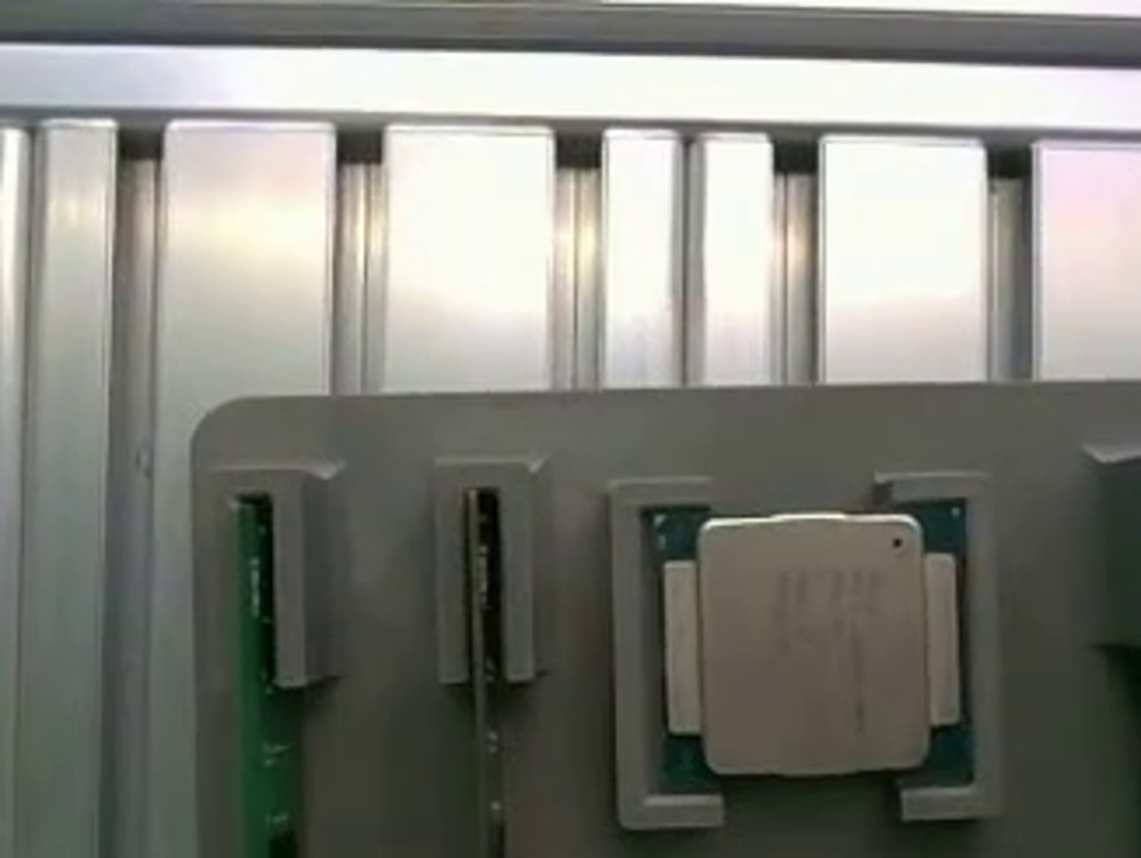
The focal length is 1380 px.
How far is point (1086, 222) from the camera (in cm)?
25.4
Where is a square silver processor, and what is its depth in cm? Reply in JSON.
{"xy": [806, 597], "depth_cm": 22.9}
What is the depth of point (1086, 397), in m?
0.247
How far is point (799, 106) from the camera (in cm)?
25.4
